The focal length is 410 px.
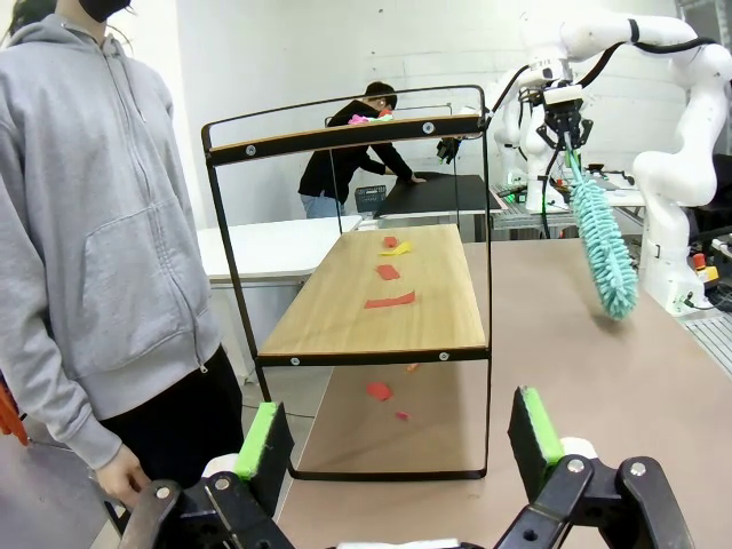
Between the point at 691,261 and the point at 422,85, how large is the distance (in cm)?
266.9

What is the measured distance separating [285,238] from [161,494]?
135.3 cm

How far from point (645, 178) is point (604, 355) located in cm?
54.8

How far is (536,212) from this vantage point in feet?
5.98

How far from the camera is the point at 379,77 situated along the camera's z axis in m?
3.00

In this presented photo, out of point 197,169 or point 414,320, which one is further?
point 197,169

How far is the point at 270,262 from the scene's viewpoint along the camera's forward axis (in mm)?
1154

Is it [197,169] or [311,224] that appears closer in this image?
[311,224]

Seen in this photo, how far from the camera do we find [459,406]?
0.50 m

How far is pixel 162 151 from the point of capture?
544mm

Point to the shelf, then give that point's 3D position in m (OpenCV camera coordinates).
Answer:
(378, 303), at (0.004, 0.008, 0.427)

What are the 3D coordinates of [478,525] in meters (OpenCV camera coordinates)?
(0.096, 0.212, 0.332)

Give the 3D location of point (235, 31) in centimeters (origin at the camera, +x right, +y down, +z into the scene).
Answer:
(-83.1, -157.5, 201.9)

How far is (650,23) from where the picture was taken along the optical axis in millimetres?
572

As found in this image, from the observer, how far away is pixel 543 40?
659 millimetres

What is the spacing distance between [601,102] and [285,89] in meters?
2.59

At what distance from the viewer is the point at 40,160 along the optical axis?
33.4cm

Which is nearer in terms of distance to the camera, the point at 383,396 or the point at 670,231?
the point at 383,396
